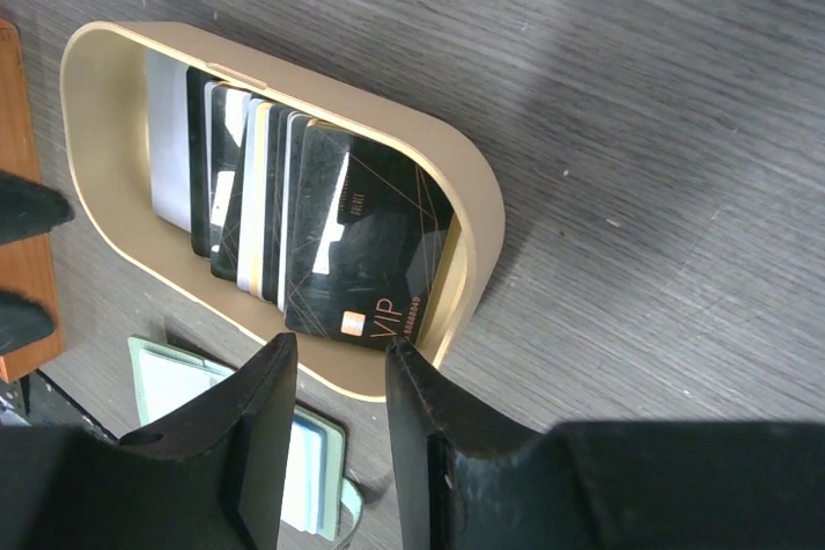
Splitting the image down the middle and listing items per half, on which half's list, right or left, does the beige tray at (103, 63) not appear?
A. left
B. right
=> B
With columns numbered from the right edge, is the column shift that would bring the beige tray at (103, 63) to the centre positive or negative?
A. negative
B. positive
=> A
